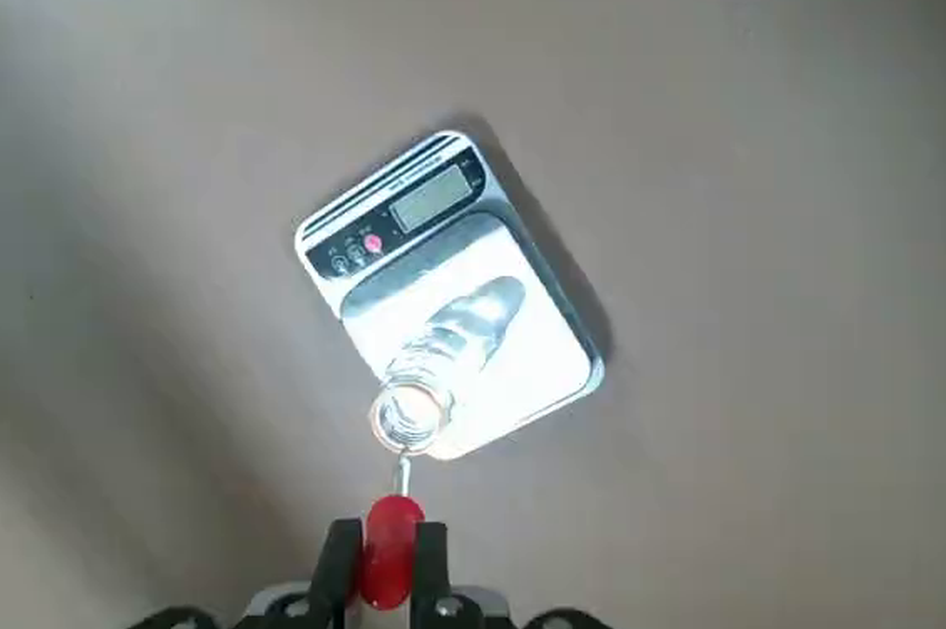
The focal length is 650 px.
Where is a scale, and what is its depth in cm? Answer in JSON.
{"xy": [412, 240], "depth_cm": 43.9}
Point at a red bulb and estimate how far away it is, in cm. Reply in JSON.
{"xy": [394, 516], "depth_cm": 16.2}
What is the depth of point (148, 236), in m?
0.50
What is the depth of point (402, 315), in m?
0.44
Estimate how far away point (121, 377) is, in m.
0.54
